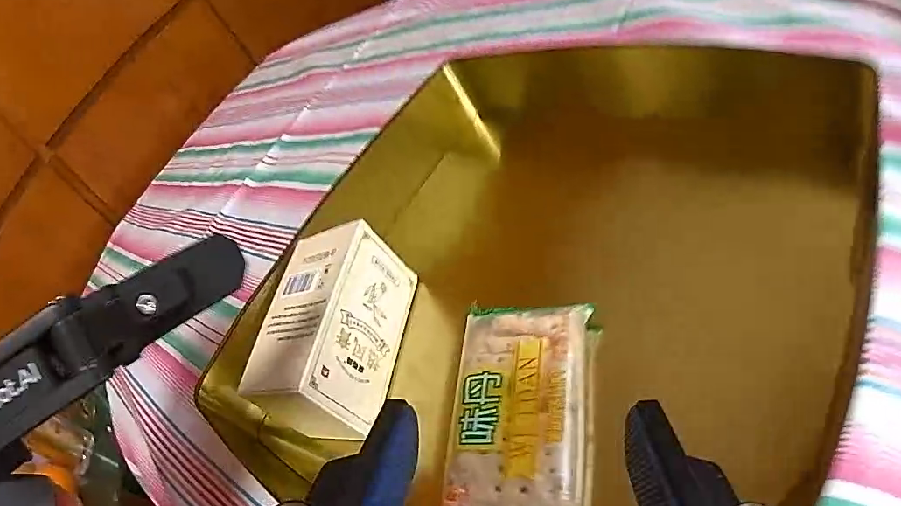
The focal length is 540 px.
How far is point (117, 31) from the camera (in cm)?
62.5
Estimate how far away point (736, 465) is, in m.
0.181
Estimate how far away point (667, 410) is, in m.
0.206
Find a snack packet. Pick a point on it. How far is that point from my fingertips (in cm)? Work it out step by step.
Where the fingertips would meet: pixel (522, 415), depth ≈ 12.9 cm
Snack packet: pixel (519, 437), depth ≈ 18.9 cm
Forward = object depth - fingertip depth = 18.9 - 12.9 = 6.0 cm
Right of the fingertips ≈ -0.1 cm
Down from the fingertips ≈ 2.5 cm
Total distance = √(forward² + right² + down²) = √(6.0² + (-0.1)² + 2.5²) = 6.5 cm
